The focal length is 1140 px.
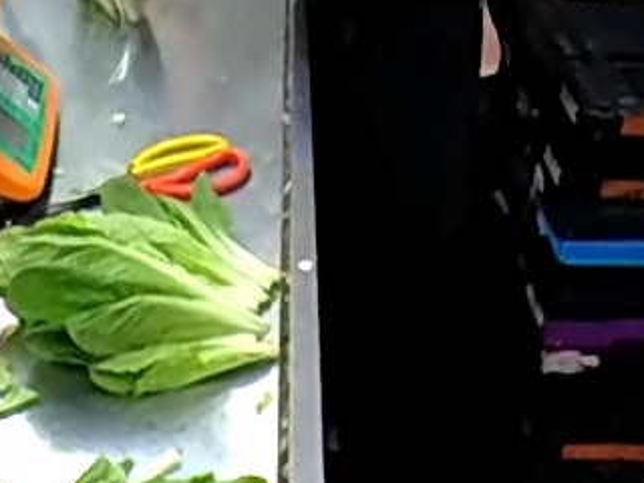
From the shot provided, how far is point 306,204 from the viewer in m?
0.877

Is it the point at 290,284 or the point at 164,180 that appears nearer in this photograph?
the point at 290,284

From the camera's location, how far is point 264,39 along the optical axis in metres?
1.133

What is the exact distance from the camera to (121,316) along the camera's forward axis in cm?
72.5

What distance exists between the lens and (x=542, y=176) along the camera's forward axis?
1126 mm

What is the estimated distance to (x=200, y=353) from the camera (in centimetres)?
75.9

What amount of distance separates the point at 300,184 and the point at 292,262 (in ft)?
0.344

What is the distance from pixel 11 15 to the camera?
157.8cm

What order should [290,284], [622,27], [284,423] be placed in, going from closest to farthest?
[284,423]
[290,284]
[622,27]

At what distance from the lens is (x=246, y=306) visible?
0.794 m

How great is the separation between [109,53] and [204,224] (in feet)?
1.394

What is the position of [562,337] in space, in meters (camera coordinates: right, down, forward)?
(0.245, 0.098, 1.193)

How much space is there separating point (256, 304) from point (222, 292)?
27mm

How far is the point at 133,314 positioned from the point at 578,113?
48.8 centimetres

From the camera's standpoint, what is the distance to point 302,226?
2.788 ft

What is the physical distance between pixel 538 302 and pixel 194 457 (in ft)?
1.899

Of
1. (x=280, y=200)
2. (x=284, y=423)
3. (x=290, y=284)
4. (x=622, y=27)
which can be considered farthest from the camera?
(x=622, y=27)

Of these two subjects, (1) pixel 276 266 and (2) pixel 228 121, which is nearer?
(1) pixel 276 266

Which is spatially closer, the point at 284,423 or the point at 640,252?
the point at 284,423

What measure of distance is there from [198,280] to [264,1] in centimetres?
54.3

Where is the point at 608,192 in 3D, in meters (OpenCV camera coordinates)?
(0.260, -0.045, 1.056)

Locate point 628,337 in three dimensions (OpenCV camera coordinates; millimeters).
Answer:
(307, 96, 1174)

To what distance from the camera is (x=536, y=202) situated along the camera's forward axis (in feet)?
3.777
